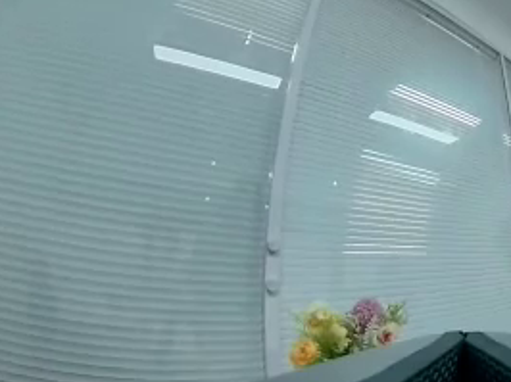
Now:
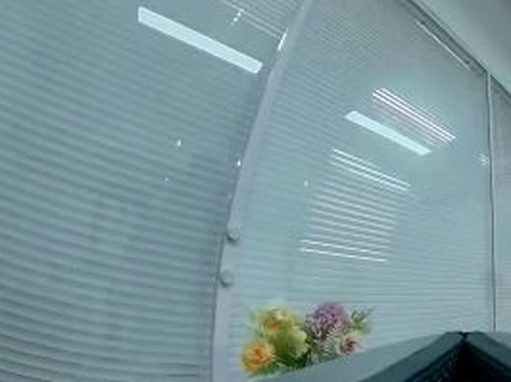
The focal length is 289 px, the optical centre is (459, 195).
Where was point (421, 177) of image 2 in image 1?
[450, 165]
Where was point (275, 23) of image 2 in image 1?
[285, 39]
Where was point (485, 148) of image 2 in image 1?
[507, 130]
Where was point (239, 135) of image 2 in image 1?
[267, 152]
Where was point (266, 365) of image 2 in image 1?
[311, 361]
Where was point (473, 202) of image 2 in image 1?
[501, 185]
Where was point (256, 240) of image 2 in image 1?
[296, 249]
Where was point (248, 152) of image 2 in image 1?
[278, 167]
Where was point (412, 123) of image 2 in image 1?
[431, 116]
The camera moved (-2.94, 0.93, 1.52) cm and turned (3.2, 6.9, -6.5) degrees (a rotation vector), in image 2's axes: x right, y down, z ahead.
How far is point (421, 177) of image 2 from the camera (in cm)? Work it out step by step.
Match in image 1: (450, 165)
Lens distortion: small
With the camera's turn undone = (450, 165) rotated by (-3.2, -6.9, 6.5) degrees = (418, 178)
Shift in x = 418 - 421 = -3 px, too small to triangulate
Estimated depth ~ 107.2 cm
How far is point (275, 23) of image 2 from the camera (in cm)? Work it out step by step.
Match in image 1: (285, 39)
Lens distortion: too large to triangulate
Estimated depth ~ 68.6 cm
